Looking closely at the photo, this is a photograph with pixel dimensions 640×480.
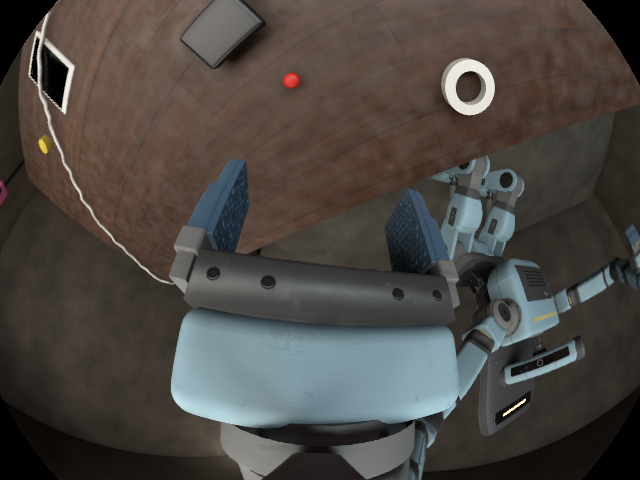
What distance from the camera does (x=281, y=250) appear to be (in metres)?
2.206

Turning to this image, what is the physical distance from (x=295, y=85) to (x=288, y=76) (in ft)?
0.071

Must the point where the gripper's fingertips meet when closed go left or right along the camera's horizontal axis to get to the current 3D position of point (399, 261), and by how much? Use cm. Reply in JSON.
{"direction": "right", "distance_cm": 4.4}

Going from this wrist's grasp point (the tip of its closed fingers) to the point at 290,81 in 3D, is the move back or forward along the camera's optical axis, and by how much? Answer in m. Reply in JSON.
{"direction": "forward", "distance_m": 0.169}

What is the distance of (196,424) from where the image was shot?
1.408 meters

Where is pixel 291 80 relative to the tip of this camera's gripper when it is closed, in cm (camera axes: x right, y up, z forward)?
(-5.2, 24.8, 16.8)

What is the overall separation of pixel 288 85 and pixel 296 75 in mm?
23

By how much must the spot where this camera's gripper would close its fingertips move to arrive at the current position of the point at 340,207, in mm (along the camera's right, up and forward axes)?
(53, 62, 449)

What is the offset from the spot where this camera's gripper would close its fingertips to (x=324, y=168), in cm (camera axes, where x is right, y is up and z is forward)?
(0.7, 13.8, 34.6)

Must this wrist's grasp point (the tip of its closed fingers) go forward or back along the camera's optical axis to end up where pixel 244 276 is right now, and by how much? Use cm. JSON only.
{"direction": "back", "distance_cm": 6.6}

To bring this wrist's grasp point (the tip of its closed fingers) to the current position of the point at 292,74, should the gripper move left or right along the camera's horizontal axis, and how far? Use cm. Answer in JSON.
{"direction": "left", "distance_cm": 5.0}

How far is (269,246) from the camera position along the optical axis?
2153 millimetres

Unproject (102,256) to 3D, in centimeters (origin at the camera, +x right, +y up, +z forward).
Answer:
(-208.6, -15.8, 128.8)

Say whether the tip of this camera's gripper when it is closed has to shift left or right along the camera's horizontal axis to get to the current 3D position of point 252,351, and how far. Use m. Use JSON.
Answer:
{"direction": "left", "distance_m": 0.021}

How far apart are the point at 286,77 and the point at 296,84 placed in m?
0.022

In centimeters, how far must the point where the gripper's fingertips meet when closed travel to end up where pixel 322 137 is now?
33.6

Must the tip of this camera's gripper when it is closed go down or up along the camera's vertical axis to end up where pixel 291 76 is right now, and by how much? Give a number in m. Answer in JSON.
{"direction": "up", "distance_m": 0.254}

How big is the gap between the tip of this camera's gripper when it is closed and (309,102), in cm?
31.9

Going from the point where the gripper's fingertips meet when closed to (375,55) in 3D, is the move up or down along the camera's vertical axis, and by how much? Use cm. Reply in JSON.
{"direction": "up", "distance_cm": 28.9}

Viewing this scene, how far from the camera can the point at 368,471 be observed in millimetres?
28
